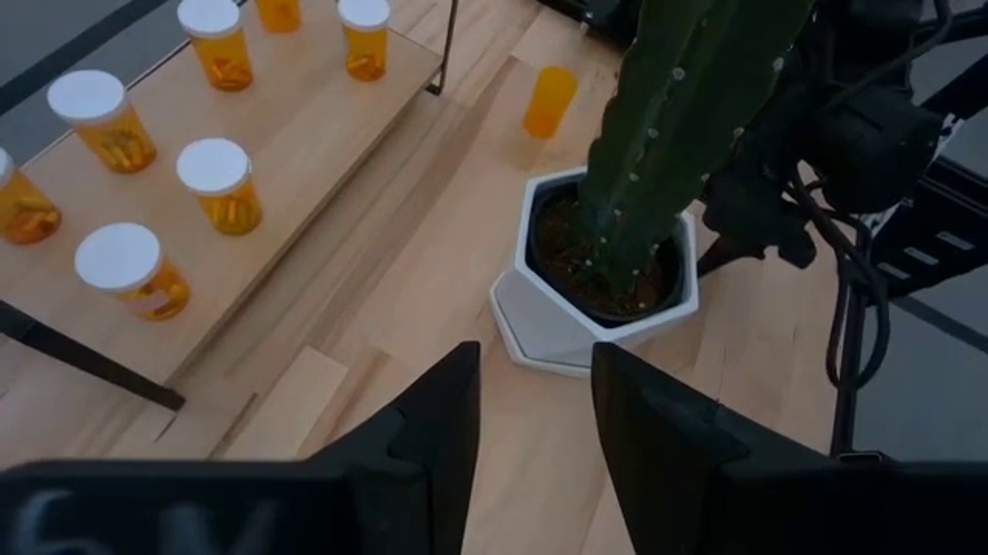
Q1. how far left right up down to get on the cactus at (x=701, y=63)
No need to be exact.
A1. Right: 3 inches, up: 3 inches

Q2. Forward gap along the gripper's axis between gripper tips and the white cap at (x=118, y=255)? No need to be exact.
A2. 8 inches

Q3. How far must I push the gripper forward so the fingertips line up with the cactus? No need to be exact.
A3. 5 inches

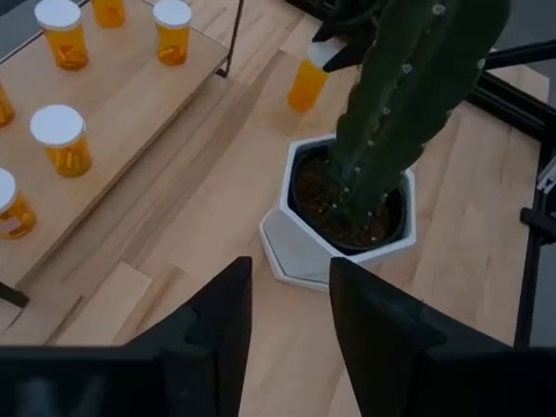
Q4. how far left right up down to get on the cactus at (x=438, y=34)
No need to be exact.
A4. Right: 3 inches, up: 3 inches

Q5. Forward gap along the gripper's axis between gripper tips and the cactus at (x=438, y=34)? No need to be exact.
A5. 4 inches

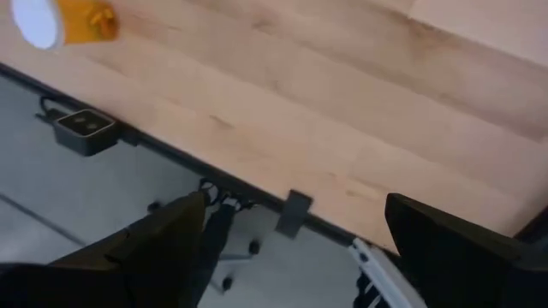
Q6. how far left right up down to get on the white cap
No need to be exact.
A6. Left: 8 inches, up: 3 inches

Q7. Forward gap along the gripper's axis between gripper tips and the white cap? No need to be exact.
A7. 6 inches

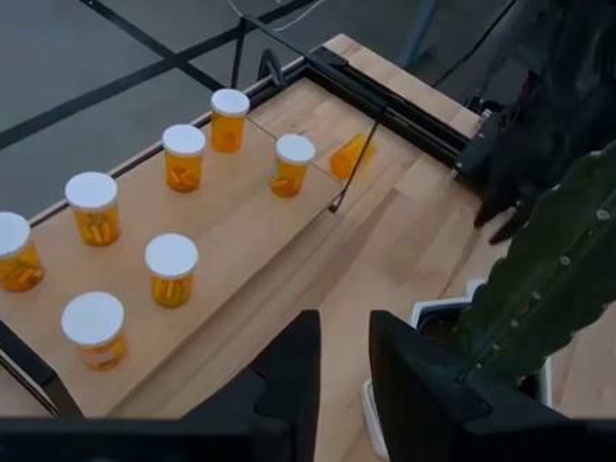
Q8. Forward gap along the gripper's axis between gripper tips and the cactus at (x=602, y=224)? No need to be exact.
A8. 5 inches

